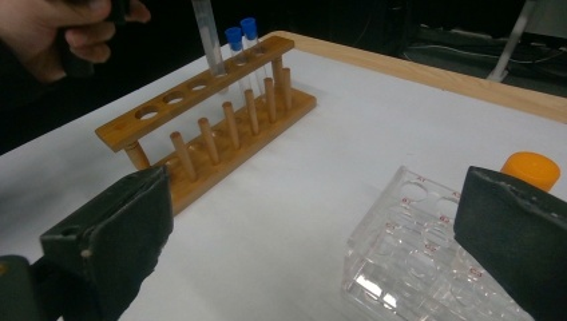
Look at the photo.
The estimated depth of the point at (x=369, y=40) from the camera is 1.503 m.
Measured point to point, the point at (x=427, y=162) and the point at (x=225, y=95) are 0.294 m apart.
A string stretched from the point at (x=369, y=40) to the point at (x=214, y=288) would measure 1.546 m.
The vector from the point at (x=478, y=47) to the point at (x=163, y=95) has a length of 2.054 m.
As for the point at (x=225, y=95) and the point at (x=214, y=288), the farther away is the point at (x=225, y=95).
Between the point at (x=478, y=47) and the point at (x=427, y=162), the nearer to the camera turns out to be the point at (x=427, y=162).
